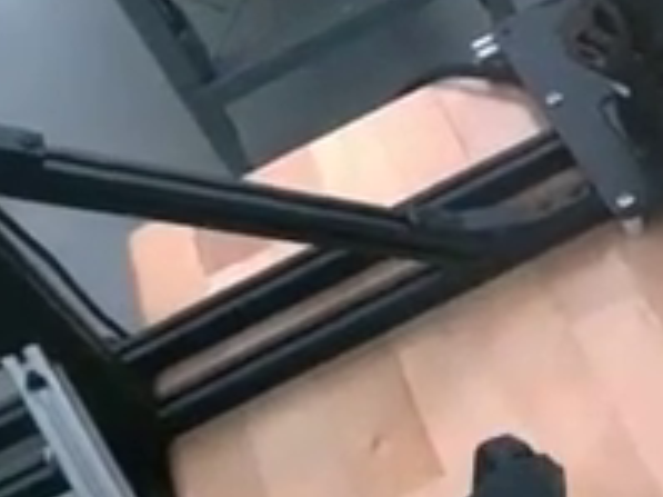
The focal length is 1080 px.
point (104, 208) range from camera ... 547 mm.
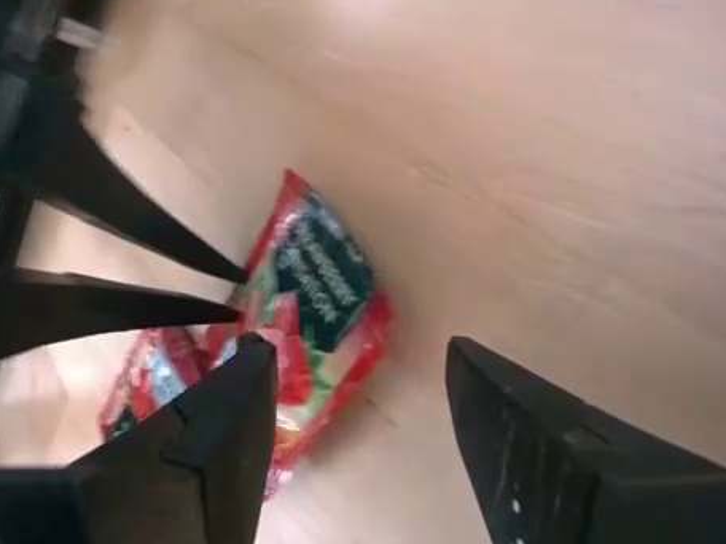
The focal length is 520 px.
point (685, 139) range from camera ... 100 mm.
